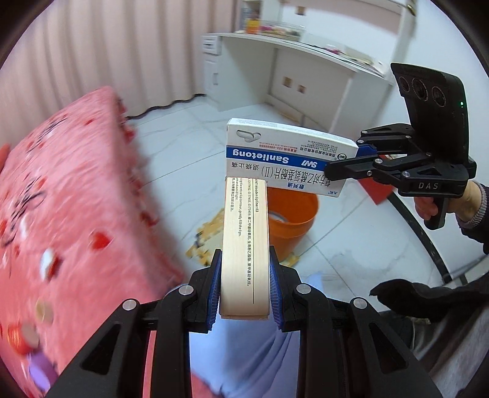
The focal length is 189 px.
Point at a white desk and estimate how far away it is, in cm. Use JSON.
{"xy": [290, 70], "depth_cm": 125.9}
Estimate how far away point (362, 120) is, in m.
0.792
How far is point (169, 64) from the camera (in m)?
1.181
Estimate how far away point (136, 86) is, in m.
1.179
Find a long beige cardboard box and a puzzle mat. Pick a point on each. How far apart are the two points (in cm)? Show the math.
Long beige cardboard box: at (246, 245), depth ≈ 9.7 cm
Puzzle mat: at (205, 242), depth ≈ 74.0 cm
Gap in the image plane ≈ 18.7 cm
Depth gap = 74.0 − 9.7 = 64.3 cm
Total distance = √(gap in the image plane² + depth gap²) = √(18.7² + 64.3²) = 67.0 cm
